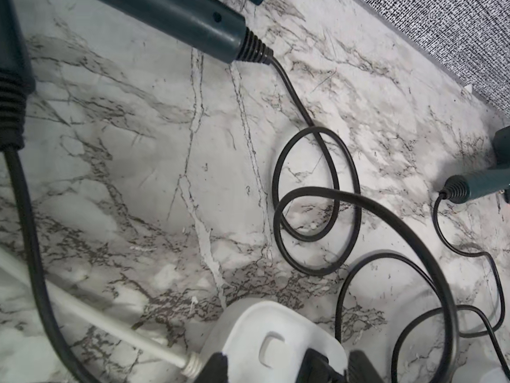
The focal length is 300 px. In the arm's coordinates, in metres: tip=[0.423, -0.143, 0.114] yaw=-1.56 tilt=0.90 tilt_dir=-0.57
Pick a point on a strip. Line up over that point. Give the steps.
Strip: at (259, 321)
Where the gripper would land: (220, 339)
Offset right in the image ~ 0.018 m
Offset up in the image ~ 0.006 m
Image right, in the arm's axes = (cos(yaw), sin(yaw)) = (cos(-1.56), sin(-1.56)) = (0.011, -1.000)
Image up, in the arm's axes = (-sin(yaw), cos(yaw)) = (1.000, 0.011)
Move = offset right * image right + offset up * image up = 0.018 * (0.011, -1.000) + 0.006 * (1.000, 0.011) = (0.006, -0.018) m
New position = tip + move = (0.423, -0.143) + (0.006, -0.018) = (0.429, -0.161) m
Distance to move = sqrt(0.006**2 + (-0.018)**2) = 0.019 m
Lined up before moving (within 0.02 m)? 0.019 < 0.02, so yes
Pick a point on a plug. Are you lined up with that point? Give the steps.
Plug: at (319, 378)
Where the gripper would land: (220, 339)
Offset right in the image ~ 0.044 m
Offset up in the image ~ -0.018 m
Image right, in the arm's axes = (cos(yaw), sin(yaw)) = (cos(-1.56), sin(-1.56)) = (0.011, -1.000)
Image up, in the arm's axes = (-sin(yaw), cos(yaw)) = (1.000, 0.011)
Move = offset right * image right + offset up * image up = 0.044 * (0.011, -1.000) + (-0.018) * (1.000, 0.011) = (-0.018, -0.044) m
New position = tip + move = (0.423, -0.143) + (-0.018, -0.044) = (0.405, -0.187) m
Distance to move = sqrt((-0.018)**2 + (-0.044)**2) = 0.048 m
Lined up (within 0.02 m)? 0.048 >= 0.02, so no
